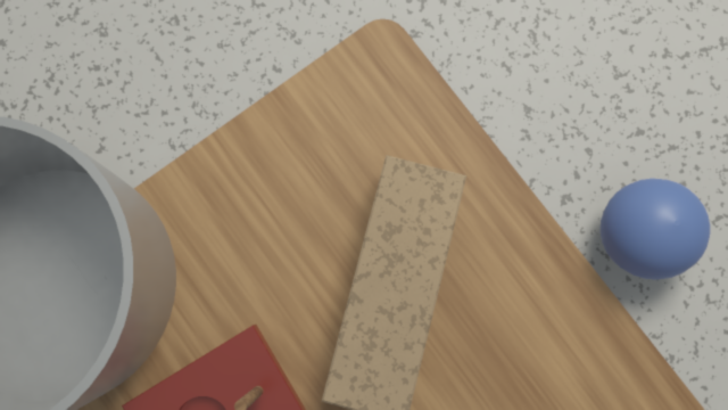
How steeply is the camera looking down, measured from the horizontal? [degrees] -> about 82 deg
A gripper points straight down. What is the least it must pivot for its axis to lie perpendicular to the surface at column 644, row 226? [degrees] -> about 34 deg
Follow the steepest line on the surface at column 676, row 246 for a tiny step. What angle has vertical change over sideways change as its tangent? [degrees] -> about 25 deg
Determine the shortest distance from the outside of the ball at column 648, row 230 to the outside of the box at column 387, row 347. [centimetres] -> about 6.2 centimetres
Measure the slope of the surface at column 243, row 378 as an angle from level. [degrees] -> about 0 deg
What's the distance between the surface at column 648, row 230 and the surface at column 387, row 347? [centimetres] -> about 11.3 centimetres
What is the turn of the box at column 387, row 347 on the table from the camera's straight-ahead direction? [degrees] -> about 14 deg
